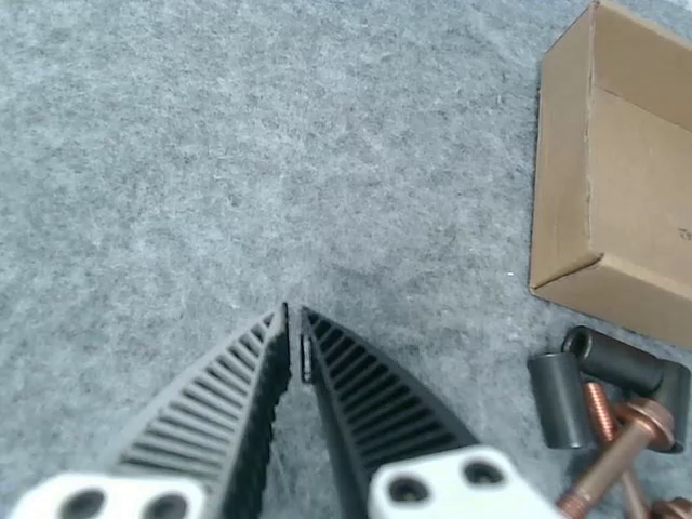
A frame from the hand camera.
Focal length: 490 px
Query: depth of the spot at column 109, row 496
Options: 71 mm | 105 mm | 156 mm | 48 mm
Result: 71 mm
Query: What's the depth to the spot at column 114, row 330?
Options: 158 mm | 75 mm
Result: 158 mm
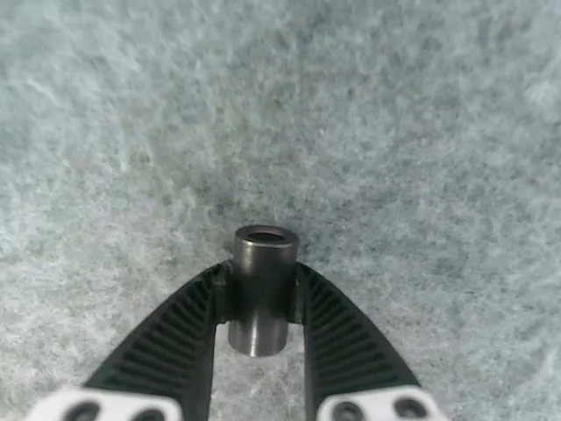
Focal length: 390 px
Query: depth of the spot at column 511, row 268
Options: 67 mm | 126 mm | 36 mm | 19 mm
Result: 126 mm
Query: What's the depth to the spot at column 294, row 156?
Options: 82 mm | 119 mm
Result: 119 mm
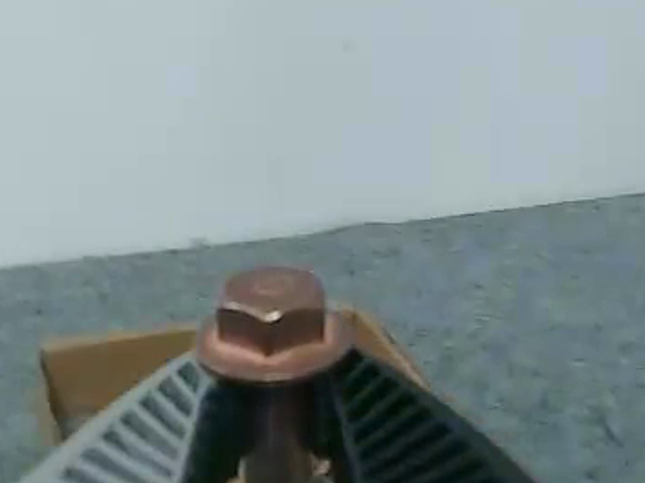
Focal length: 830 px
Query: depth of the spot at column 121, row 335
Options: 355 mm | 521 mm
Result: 355 mm
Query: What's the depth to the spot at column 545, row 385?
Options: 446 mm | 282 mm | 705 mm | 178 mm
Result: 446 mm
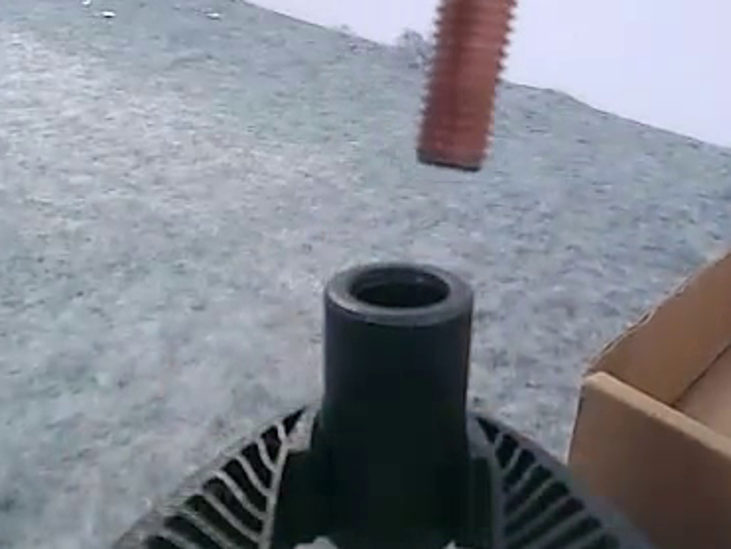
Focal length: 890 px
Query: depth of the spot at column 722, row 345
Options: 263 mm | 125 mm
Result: 263 mm
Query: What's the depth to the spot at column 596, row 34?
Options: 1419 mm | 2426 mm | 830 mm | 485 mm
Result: 485 mm
